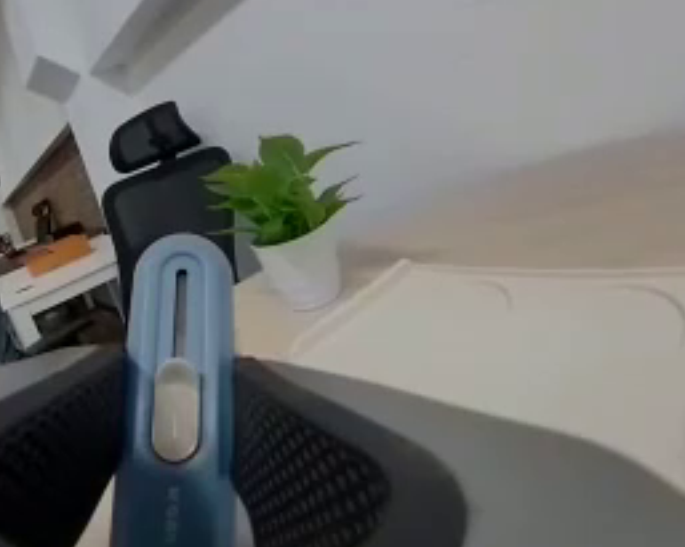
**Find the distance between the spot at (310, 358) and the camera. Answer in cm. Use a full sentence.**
The range from the camera to the spot at (310, 358) is 29.4 cm.

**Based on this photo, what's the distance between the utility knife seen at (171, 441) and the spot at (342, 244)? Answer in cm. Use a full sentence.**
The direct distance between the utility knife seen at (171, 441) and the spot at (342, 244) works out to 63.9 cm.

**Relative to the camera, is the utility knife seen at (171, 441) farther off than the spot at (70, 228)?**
nope

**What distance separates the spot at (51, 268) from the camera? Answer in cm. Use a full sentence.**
Measured from the camera, the spot at (51, 268) is 127.1 cm away.

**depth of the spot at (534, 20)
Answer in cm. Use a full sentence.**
The z-distance from the camera to the spot at (534, 20) is 61.5 cm.

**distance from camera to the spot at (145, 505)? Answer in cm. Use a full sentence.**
Seen from the camera, the spot at (145, 505) lies at a depth of 9.6 cm.

